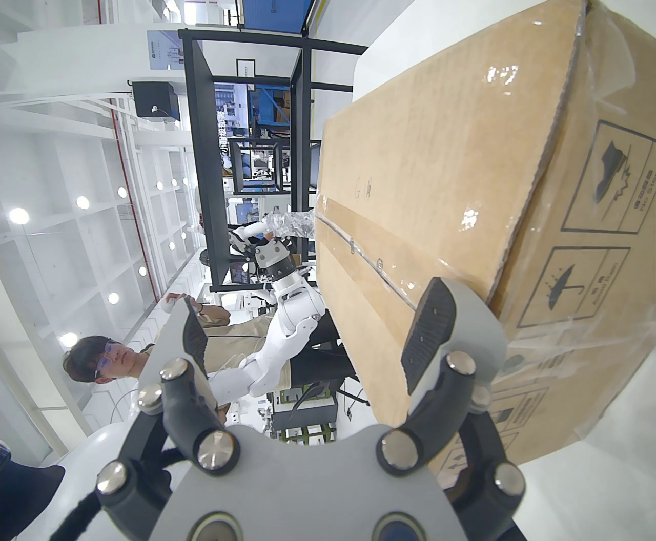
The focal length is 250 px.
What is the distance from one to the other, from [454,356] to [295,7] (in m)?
4.195

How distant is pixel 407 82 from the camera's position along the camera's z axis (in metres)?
0.132

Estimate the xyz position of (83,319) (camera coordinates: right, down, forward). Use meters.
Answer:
(-3.598, 0.721, 3.595)

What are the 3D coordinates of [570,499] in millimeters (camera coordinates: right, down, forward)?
(225, 204, 193)

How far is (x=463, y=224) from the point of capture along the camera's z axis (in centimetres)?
10.0

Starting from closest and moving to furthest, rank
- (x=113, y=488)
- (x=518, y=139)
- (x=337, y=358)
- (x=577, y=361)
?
(x=113, y=488) < (x=518, y=139) < (x=577, y=361) < (x=337, y=358)

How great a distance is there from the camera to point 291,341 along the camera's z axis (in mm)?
601

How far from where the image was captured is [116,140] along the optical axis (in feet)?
13.298

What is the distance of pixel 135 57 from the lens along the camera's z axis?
2.558 meters

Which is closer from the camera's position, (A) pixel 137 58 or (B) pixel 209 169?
(B) pixel 209 169

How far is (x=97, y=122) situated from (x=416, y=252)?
573.8 centimetres

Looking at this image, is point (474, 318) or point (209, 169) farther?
point (209, 169)

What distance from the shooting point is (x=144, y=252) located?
4.708 meters

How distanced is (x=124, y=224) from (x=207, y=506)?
18.550ft

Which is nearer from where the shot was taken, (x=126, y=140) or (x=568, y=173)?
(x=568, y=173)

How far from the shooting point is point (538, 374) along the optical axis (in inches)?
4.56

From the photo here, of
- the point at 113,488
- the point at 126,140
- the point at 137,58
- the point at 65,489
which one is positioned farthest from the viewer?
the point at 126,140

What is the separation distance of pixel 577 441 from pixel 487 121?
27.7cm

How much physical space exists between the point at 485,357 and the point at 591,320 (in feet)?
0.266

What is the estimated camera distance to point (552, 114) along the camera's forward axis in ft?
0.218

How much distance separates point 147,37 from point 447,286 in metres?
4.125

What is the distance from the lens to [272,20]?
9.470ft

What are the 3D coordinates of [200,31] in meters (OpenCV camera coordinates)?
(-0.338, -0.677, 0.634)
